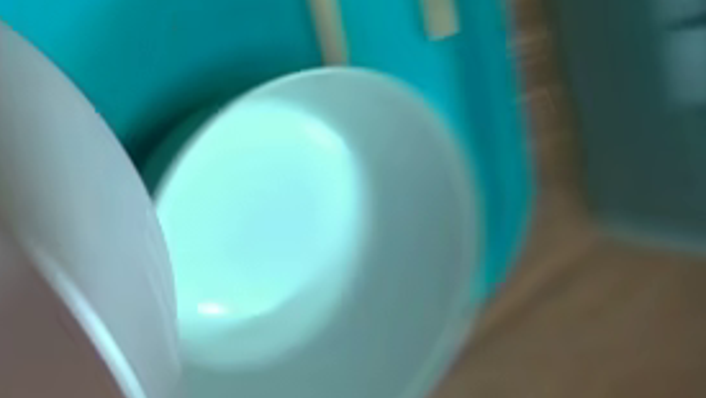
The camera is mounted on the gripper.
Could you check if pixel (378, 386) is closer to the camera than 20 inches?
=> Yes.
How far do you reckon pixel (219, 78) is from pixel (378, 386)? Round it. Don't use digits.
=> Five inches.
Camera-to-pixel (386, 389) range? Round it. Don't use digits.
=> Eleven inches.
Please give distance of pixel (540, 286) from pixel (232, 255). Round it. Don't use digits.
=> Six inches.
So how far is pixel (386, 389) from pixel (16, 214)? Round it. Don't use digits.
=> Nine inches.
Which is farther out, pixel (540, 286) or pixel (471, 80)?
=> Pixel (540, 286).
